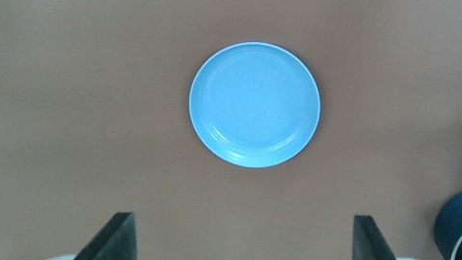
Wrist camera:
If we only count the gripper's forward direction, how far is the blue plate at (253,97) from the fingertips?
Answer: 414 millimeters.
